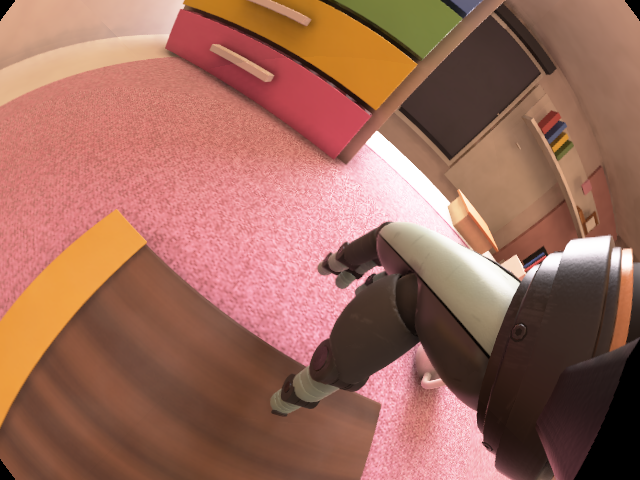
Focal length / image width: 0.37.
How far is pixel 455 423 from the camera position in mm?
259

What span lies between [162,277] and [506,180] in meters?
2.853

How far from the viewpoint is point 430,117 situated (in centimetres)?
186.5

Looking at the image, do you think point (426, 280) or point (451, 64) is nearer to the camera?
point (426, 280)

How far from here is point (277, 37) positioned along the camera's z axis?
1.153 feet

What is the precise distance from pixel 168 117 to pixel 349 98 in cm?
33.7

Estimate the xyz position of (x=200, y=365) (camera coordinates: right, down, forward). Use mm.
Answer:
(-81, 85, 128)

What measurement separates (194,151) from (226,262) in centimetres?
17.6

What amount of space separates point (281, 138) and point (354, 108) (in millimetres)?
158

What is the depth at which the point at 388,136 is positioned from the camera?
221.1cm

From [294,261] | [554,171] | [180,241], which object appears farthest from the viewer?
[554,171]

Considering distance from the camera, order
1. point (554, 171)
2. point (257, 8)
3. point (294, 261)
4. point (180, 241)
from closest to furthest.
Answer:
1. point (180, 241)
2. point (294, 261)
3. point (257, 8)
4. point (554, 171)

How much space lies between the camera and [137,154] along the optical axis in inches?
8.56

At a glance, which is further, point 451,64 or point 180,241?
point 451,64

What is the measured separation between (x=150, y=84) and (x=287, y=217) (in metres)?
0.394

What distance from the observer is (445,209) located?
930mm

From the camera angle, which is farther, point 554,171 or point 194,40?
point 554,171

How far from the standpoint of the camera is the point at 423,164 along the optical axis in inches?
88.86

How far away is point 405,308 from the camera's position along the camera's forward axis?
0.070m

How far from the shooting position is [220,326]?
0.501 feet

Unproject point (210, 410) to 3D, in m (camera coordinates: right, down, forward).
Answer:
(-0.072, 0.112, 0.113)

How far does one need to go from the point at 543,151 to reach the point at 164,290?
273.4cm

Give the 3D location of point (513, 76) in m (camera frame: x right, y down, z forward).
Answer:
(1.833, -1.549, 1.270)
